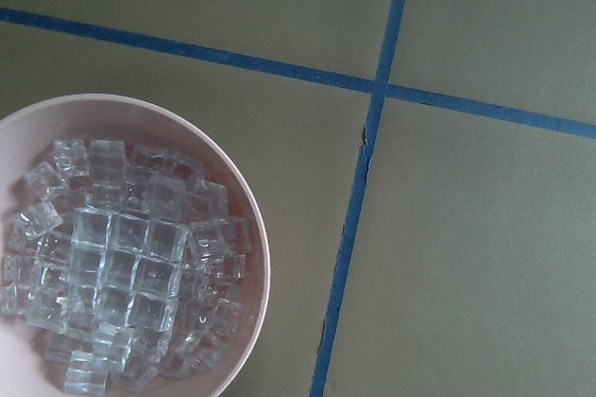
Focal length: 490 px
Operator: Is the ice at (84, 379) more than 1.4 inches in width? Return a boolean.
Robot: False
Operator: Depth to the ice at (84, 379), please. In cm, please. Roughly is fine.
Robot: I'd say 33 centimeters.
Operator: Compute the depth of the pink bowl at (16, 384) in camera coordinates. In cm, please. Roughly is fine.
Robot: Roughly 31 centimeters from the viewpoint.
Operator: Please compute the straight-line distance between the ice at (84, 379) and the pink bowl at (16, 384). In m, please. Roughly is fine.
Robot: The distance is about 0.04 meters.
